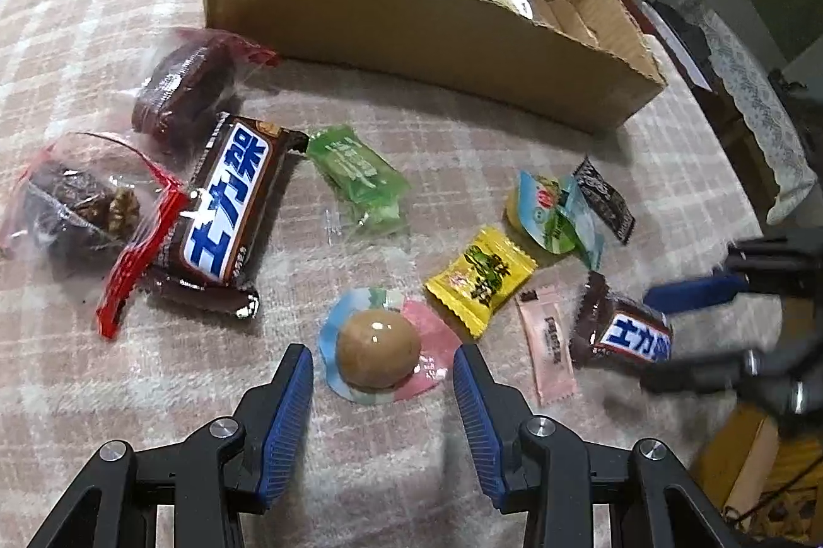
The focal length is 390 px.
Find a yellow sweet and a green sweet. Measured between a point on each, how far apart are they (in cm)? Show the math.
Yellow sweet: pixel (481, 273), depth ≈ 14.5 cm
Green sweet: pixel (358, 179), depth ≈ 14.5 cm
Gap in the image plane ≈ 5.9 cm
Depth gap = 14.5 - 14.5 = 0.0 cm
Total distance = √(gap in the image plane² + depth gap²) = √(5.9² + 0.0²) = 5.9 cm
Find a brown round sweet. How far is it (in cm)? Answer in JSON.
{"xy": [377, 349], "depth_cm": 12.0}
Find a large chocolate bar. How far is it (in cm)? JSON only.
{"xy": [229, 207], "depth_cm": 11.6}
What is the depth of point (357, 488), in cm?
11.3
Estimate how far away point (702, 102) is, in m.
0.606
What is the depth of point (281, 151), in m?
0.133
